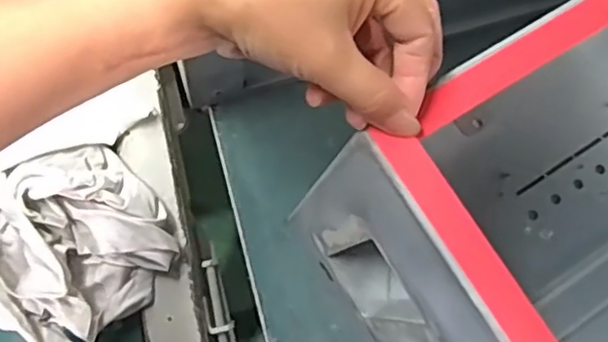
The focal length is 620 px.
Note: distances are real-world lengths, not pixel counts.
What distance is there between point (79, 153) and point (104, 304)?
12.6 centimetres

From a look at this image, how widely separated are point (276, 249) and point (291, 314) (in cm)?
5.6

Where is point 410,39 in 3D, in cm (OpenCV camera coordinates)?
(4.3, -5.4, 25.3)

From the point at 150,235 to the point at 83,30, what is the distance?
0.30 meters

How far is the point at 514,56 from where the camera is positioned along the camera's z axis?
287mm

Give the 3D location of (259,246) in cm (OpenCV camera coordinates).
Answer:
(-4.1, 6.6, 56.9)

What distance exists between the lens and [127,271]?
0.52 meters

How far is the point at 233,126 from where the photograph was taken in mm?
587

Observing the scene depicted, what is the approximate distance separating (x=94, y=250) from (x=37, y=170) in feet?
0.27

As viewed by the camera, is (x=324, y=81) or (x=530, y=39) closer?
(x=324, y=81)

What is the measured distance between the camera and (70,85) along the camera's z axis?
24.0 cm

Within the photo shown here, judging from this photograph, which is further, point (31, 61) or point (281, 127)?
point (281, 127)

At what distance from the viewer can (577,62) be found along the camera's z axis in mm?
778

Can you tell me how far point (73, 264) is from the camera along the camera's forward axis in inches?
20.01

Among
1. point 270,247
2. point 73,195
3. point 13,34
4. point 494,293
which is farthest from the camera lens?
point 270,247

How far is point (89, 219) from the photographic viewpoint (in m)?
0.51

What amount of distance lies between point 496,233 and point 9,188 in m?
0.43

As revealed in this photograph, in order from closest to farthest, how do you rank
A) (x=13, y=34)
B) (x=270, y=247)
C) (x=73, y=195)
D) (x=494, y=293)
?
(x=13, y=34) → (x=494, y=293) → (x=73, y=195) → (x=270, y=247)

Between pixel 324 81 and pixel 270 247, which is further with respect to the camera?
pixel 270 247

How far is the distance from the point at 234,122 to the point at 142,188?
0.11 meters

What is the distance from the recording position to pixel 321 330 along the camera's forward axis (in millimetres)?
554

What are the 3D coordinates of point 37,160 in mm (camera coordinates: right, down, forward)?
(-220, -9, 499)

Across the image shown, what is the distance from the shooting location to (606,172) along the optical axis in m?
0.62
